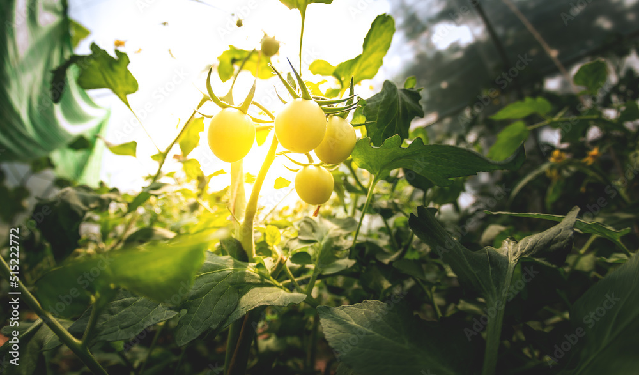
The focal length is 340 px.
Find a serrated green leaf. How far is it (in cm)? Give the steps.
Pixel: (427, 159)
Opposite edges: (352, 155), (519, 165)
Size in the image = √((519 − 352)² + (165 − 155)²) = 167 px
True size ≈ 8.6 cm
Distance = focal length × true size / size in the image = 340 × 8.6 / 167 = 17.5 cm
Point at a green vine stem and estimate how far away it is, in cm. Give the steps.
Pixel: (253, 203)
Opposite edges: (249, 260), (273, 134)
Size in the image = √((273 − 249)² + (260 − 134)²) = 128 px
True size ≈ 7.3 cm
Distance = focal length × true size / size in the image = 340 × 7.3 / 128 = 19.4 cm
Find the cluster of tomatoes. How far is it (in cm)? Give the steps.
Pixel: (294, 138)
Opposite edges: (209, 126), (350, 154)
Size in the image = √((350 − 209)² + (154 − 126)²) = 144 px
True size ≈ 6.8 cm
Distance = focal length × true size / size in the image = 340 × 6.8 / 144 = 16.1 cm
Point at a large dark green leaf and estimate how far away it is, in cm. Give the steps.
Pixel: (126, 273)
Opposite edges: (36, 294), (218, 239)
Size in the image = √((218 − 36)² + (294 − 239)²) = 190 px
True size ≈ 6.3 cm
Distance = focal length × true size / size in the image = 340 × 6.3 / 190 = 11.3 cm
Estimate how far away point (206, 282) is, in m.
0.164
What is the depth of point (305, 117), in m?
0.149
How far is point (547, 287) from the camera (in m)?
0.201
